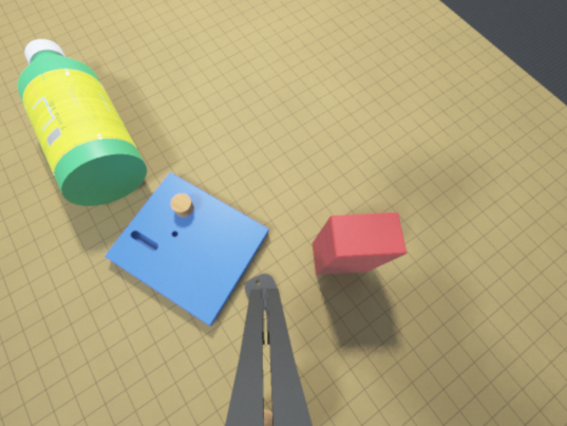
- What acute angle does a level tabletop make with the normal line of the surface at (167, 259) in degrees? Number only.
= 90
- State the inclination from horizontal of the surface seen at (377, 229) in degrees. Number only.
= 0
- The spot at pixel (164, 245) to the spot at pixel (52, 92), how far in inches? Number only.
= 5
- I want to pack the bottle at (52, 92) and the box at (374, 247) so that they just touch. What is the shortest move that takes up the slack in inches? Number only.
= 6
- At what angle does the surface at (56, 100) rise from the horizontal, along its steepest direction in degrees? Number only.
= 1
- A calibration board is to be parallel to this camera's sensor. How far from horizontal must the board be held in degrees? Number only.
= 20
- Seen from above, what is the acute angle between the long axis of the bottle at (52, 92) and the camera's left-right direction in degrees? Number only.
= 57
